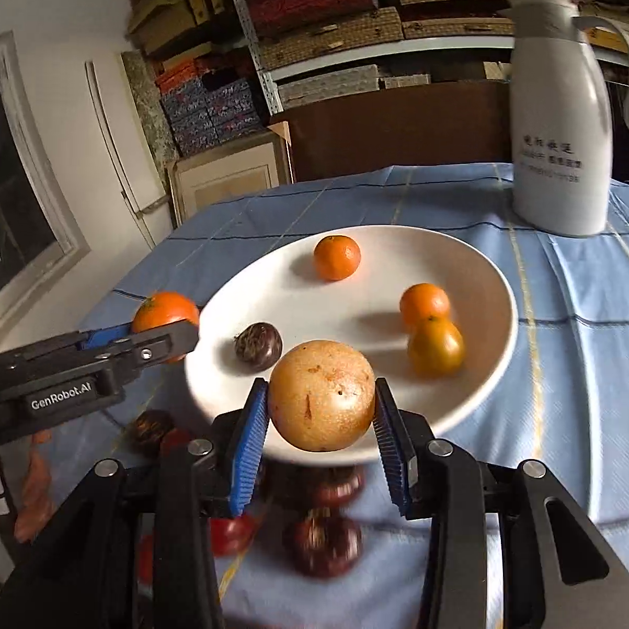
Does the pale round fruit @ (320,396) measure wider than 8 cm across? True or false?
False.
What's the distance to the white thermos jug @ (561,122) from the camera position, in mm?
227
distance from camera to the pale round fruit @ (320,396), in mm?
104
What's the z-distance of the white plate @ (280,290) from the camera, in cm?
32.7
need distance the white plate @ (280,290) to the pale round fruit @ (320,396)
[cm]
23.1
